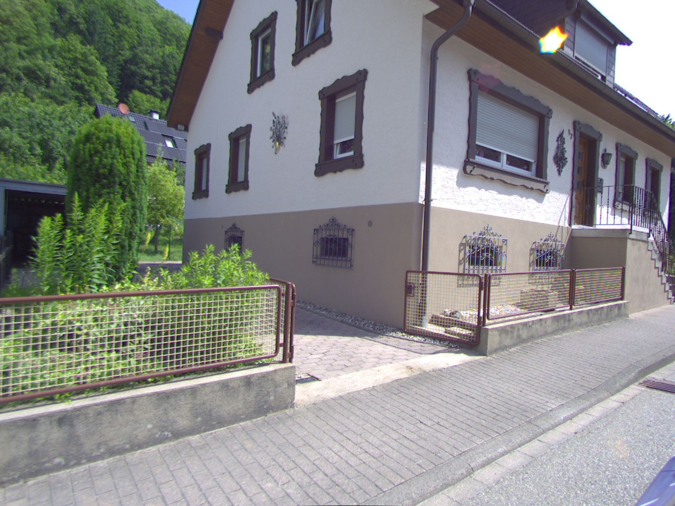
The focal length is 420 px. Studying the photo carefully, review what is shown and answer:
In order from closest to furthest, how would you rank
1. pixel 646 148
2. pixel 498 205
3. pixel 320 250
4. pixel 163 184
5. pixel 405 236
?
1. pixel 405 236
2. pixel 498 205
3. pixel 320 250
4. pixel 646 148
5. pixel 163 184

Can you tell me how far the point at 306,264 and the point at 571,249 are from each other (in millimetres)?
5811

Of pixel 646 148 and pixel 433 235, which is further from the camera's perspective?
pixel 646 148

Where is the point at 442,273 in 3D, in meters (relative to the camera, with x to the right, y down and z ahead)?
(1.67, 0.31, 6.57)

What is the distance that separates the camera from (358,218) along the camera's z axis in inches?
285

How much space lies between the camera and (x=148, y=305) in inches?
144

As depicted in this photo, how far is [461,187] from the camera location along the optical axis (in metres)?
6.81

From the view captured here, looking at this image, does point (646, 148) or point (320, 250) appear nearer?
point (320, 250)

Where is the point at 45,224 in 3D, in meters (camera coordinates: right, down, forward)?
(-2.81, -0.26, 4.13)

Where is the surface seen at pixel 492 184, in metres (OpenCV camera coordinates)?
(2.75, -1.17, 7.32)

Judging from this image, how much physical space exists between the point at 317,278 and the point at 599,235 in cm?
606

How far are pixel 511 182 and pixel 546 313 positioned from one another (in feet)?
8.16

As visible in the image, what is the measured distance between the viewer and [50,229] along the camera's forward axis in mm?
4149

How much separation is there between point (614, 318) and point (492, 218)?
10.0 ft

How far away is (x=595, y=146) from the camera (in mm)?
9811

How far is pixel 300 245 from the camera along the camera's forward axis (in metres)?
8.77

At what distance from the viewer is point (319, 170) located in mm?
8163

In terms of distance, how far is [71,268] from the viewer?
4.33m

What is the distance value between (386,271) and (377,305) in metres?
0.57

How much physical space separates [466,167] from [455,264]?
5.05ft

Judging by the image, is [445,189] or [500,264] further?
[500,264]

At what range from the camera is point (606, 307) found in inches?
292

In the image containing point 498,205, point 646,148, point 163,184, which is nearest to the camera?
point 498,205
